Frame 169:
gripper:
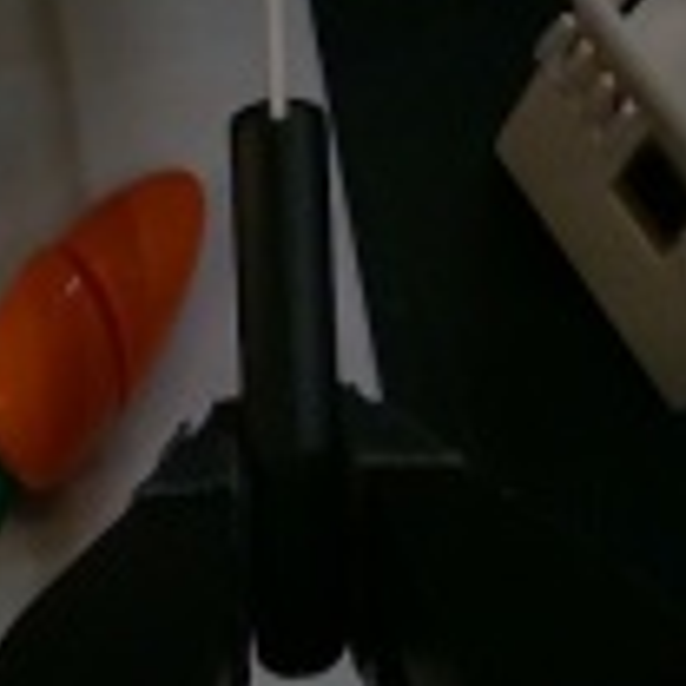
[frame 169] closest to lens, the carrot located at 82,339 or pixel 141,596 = pixel 141,596
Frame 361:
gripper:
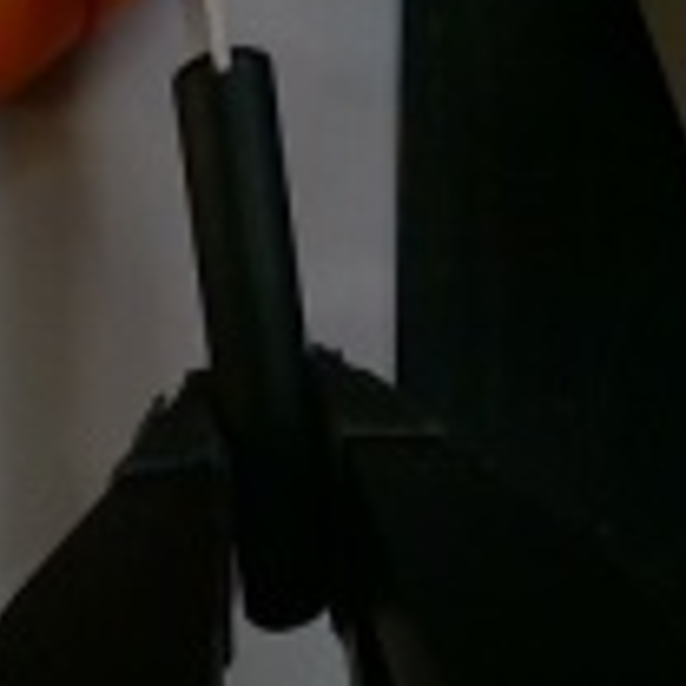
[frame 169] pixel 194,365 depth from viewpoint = 28.2 centimeters
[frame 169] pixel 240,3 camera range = 30.8 centimeters
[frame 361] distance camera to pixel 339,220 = 23.3 centimeters
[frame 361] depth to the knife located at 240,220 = 11.9 centimeters
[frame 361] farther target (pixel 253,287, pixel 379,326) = pixel 379,326
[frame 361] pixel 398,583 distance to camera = 9.2 centimeters
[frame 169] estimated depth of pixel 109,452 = 27.3 centimeters
